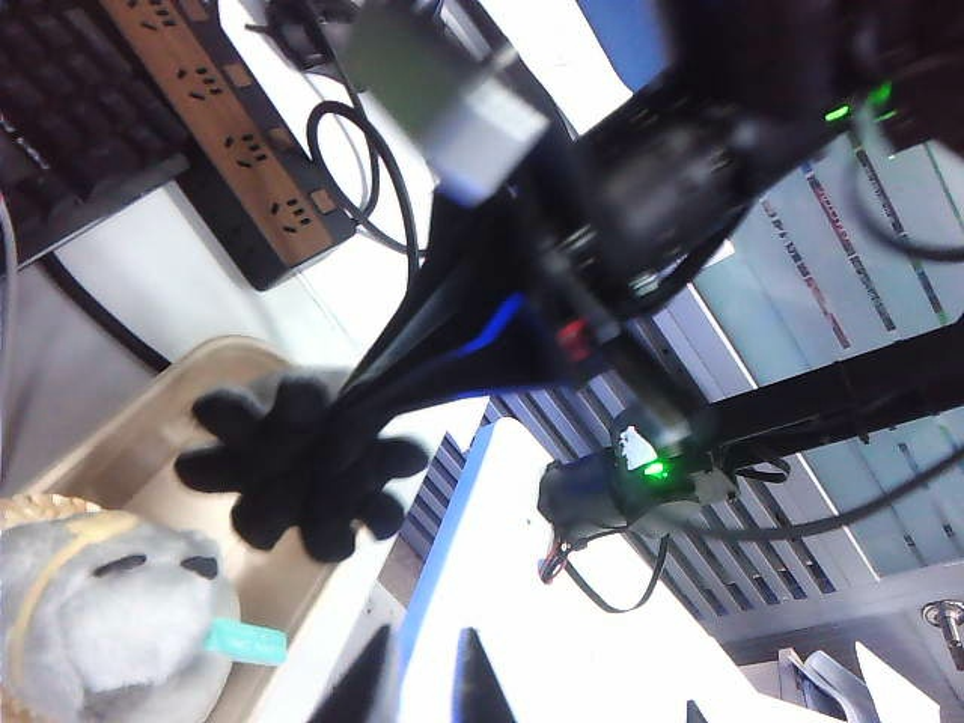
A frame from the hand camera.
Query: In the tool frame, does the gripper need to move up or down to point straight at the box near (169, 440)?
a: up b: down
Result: b
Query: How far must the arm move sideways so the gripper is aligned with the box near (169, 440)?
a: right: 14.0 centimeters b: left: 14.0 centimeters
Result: b
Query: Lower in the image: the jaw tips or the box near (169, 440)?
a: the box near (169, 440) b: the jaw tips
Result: b
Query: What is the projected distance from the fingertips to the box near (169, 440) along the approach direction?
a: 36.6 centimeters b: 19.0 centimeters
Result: b
